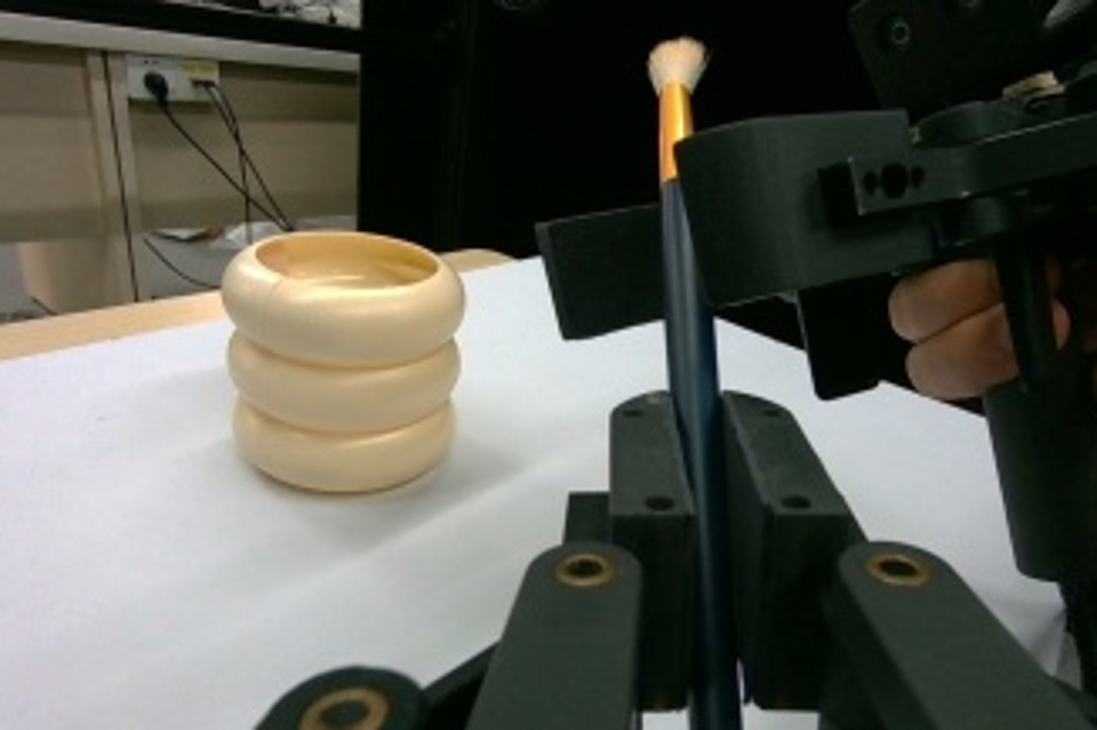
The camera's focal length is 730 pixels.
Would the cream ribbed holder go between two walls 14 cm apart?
yep

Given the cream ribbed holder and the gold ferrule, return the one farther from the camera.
the cream ribbed holder

